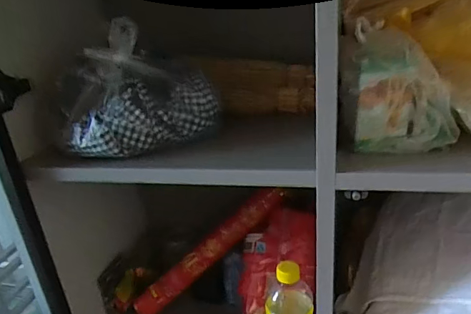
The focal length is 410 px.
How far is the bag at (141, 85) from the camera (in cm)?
51.0
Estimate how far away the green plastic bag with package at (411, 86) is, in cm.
40.2
